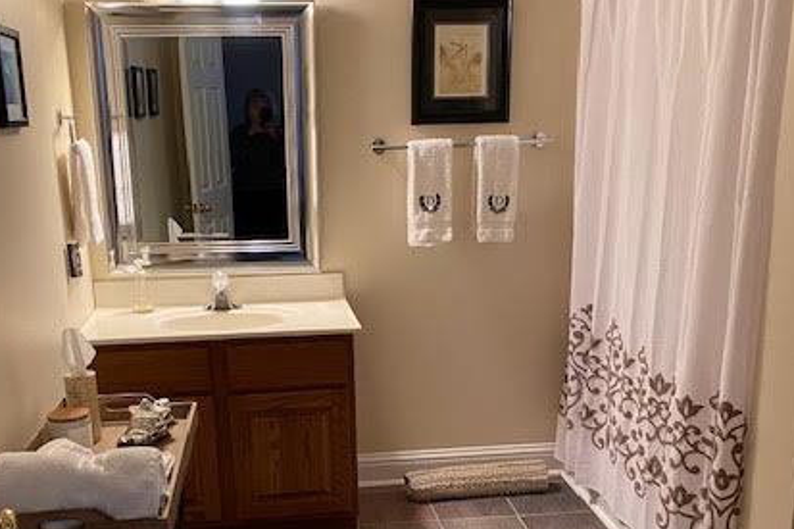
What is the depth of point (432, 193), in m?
3.287
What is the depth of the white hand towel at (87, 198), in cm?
285.5
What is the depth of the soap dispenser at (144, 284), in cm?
336.7
